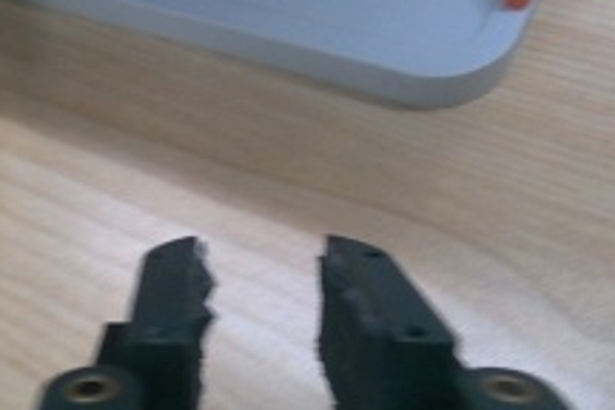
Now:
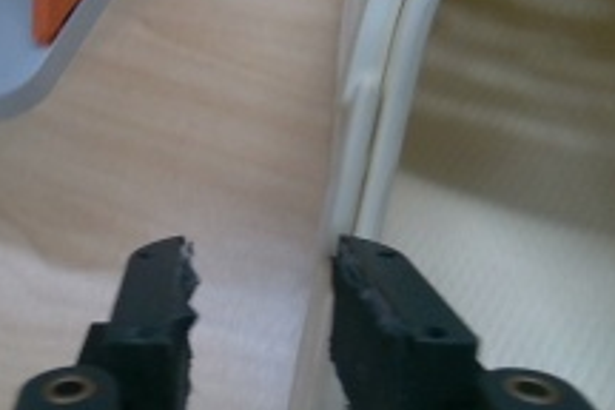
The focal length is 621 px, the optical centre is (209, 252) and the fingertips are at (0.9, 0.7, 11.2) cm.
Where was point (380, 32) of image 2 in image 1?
out of view
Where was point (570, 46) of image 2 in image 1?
out of view
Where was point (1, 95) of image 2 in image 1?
[457, 76]
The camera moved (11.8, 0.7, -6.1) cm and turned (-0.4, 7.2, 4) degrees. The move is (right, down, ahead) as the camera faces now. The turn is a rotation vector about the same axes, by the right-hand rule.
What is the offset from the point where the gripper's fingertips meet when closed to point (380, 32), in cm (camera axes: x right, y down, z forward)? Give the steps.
Match in image 1: out of view, so can't triangulate
Depth by eye ≈ 12.1 cm
Right of the camera = (x − centre x) × depth / focal length = (380 − 209) × 12.1 / 621 = 3.3 cm
Down from the camera = (y − centre y) × depth / focal length = (32 − 252) × 12.1 / 621 = -4.3 cm
From the fingertips = (right, down, depth) − fingertips = (3.3, -4.3, 12.1) − (0.9, 0.7, 11.2) = (2.4, -5.0, 0.9) cm
Would the fingertips close on that exact spot? no
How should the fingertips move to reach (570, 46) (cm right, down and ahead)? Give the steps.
Match in image 1: out of view, so can't triangulate
Depth by eye ≈ 20.2 cm
Right of the camera ≈ 11.9 cm
Down from the camera ≈ -6.8 cm
From the fingertips = (right, down, depth) − fingertips = (11.9, -6.8, 20.2) − (0.9, 0.7, 11.2) = (11.0, -7.5, 9.0) cm
Would the fingertips close on that exact spot? no
